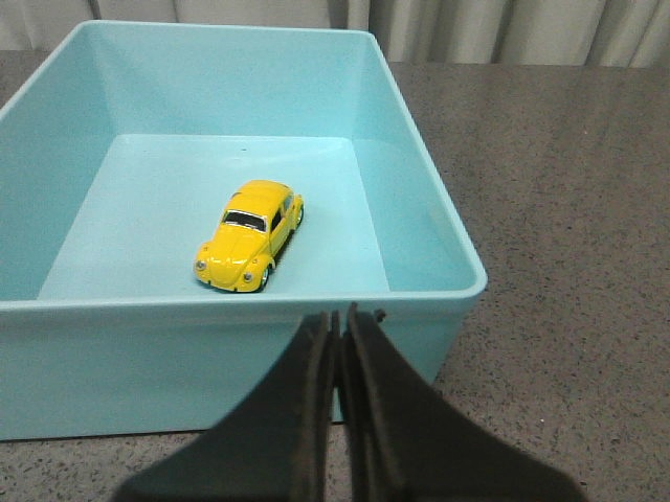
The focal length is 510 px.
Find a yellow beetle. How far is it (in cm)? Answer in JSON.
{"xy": [264, 211], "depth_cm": 33.6}
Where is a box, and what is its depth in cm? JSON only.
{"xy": [138, 128], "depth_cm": 47.2}
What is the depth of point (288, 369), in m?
0.092
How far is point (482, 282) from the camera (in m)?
0.206
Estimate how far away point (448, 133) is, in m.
0.527
